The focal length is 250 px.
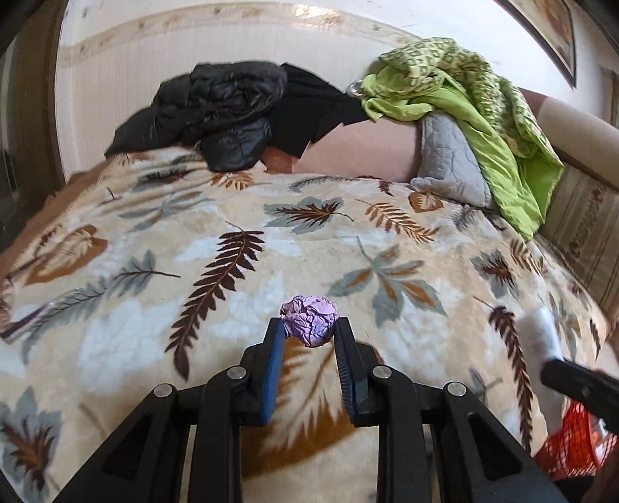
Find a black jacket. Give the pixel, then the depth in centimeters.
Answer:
[214, 110], 50.4 centimeters

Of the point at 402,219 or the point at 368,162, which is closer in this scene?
the point at 402,219

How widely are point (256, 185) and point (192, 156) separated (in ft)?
0.658

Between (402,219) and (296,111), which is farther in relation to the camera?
(296,111)

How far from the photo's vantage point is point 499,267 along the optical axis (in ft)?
1.221

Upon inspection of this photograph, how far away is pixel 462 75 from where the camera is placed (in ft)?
1.970

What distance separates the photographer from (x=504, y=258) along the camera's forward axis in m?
0.403

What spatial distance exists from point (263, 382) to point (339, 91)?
0.849 m

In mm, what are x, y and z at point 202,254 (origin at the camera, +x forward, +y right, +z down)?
(289, -134, 3)

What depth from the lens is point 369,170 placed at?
2.234ft

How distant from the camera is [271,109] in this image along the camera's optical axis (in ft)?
1.866

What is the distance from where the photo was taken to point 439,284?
0.312 meters

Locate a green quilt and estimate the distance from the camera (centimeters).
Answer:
[471, 101], 61.8 centimeters

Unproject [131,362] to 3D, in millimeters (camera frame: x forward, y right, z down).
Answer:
(156, -154, 93)

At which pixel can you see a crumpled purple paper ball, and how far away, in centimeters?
[309, 319], 11.6 centimeters

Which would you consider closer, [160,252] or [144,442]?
[144,442]

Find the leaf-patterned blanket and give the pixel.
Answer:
(270, 242)

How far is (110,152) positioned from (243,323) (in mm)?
688

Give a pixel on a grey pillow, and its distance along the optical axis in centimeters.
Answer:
[448,162], 58.0 centimeters

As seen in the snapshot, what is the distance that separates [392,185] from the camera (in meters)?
0.649

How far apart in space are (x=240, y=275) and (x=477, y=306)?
1.038 ft

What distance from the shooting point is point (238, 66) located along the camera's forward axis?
0.533 metres
